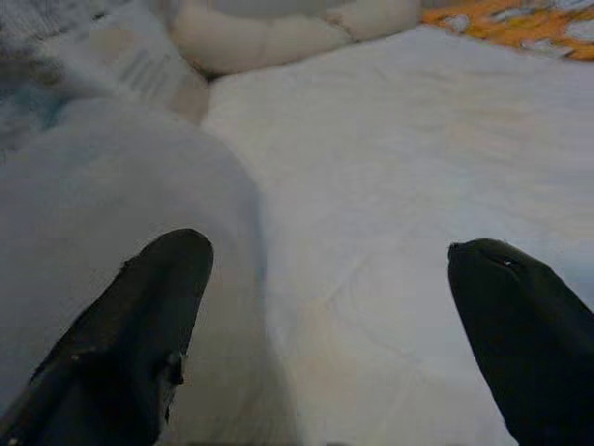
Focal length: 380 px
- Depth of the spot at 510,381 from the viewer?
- around 76 mm
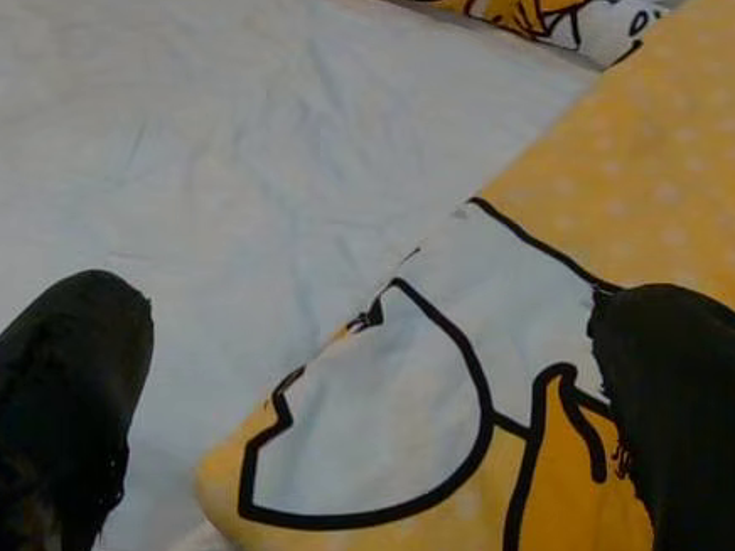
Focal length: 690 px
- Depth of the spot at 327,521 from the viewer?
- around 266 mm
